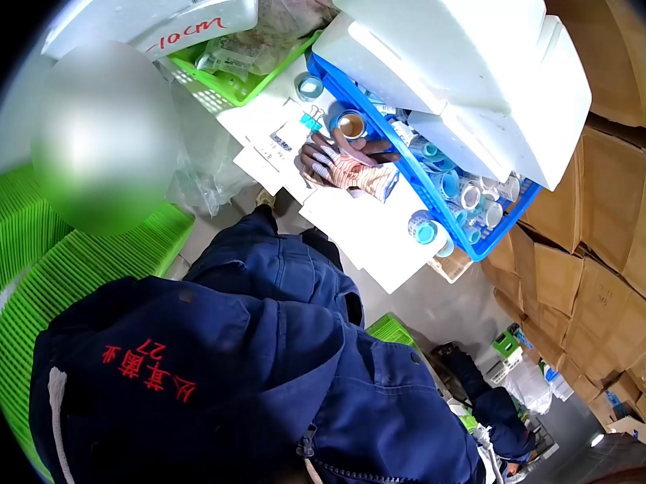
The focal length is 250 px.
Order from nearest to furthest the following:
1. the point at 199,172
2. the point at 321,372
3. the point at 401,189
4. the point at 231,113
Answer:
1. the point at 321,372
2. the point at 231,113
3. the point at 401,189
4. the point at 199,172

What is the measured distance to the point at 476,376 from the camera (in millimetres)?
1594

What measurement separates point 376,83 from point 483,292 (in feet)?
6.658

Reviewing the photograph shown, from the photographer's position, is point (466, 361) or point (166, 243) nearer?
point (166, 243)

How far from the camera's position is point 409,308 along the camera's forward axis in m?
1.699

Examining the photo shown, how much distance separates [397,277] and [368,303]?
1061mm

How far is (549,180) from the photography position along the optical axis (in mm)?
231

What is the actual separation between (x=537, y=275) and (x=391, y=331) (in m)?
1.034

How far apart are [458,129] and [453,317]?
1.928 metres

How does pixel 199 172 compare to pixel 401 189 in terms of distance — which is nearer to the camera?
pixel 401 189

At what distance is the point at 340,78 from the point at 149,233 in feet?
2.765

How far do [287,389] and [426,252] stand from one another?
0.553 m

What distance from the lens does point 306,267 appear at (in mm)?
418

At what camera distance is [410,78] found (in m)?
0.239

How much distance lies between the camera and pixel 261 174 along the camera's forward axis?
459 millimetres

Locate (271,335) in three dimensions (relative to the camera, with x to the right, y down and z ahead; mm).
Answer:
(-42, 71, 180)

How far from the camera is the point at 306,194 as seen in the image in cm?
48.8

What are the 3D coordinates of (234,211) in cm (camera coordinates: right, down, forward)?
(-45.3, -16.1, 121.0)

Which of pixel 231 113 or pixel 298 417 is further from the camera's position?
pixel 231 113

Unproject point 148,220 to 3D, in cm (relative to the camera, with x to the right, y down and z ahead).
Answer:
(-71.1, -9.9, 82.0)

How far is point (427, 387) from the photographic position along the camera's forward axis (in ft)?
0.637

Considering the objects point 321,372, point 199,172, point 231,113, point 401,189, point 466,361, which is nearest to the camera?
point 321,372

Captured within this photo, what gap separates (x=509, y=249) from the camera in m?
1.046
